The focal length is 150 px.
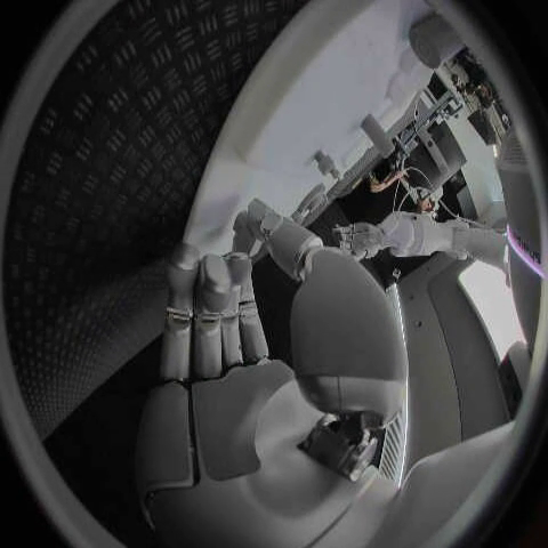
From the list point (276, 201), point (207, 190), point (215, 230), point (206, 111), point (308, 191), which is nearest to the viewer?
point (206, 111)

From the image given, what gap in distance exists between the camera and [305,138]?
0.082m

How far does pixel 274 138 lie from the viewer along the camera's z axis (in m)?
0.065

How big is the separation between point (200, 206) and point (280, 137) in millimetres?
57

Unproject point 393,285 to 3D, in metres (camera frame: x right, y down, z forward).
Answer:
(2.206, 0.182, 2.227)

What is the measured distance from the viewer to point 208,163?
7.0cm

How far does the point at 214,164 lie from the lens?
0.070 metres

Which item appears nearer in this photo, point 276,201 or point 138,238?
point 138,238

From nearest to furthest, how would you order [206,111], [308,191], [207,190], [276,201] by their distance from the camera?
[206,111] → [207,190] → [276,201] → [308,191]

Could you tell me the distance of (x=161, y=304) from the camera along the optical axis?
146 mm

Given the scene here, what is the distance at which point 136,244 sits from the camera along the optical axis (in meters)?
0.067

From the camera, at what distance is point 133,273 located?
0.079m

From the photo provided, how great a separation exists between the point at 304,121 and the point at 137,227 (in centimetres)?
9.9

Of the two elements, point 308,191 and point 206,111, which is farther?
point 308,191

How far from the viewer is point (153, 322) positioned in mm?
161

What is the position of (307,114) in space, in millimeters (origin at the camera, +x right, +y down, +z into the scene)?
(20, -67, 63)

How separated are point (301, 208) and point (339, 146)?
0.445 feet

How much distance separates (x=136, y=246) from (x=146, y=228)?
0.011 m

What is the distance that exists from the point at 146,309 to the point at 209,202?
115mm

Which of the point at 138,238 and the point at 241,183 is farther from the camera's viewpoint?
the point at 241,183

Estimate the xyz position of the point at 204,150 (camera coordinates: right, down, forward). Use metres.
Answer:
(-0.032, -0.049, 0.063)

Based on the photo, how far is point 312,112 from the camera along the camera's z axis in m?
0.064

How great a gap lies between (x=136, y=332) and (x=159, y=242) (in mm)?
127
